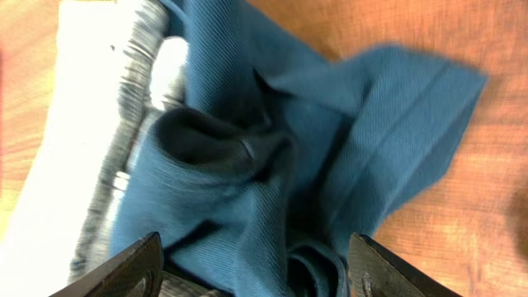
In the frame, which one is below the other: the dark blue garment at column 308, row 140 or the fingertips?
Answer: the fingertips
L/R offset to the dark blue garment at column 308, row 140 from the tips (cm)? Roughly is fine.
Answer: 3cm right
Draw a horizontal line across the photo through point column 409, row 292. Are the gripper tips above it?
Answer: yes
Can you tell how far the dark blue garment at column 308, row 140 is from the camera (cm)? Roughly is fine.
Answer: 15cm
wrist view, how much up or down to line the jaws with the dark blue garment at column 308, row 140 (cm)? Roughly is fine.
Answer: 1cm up
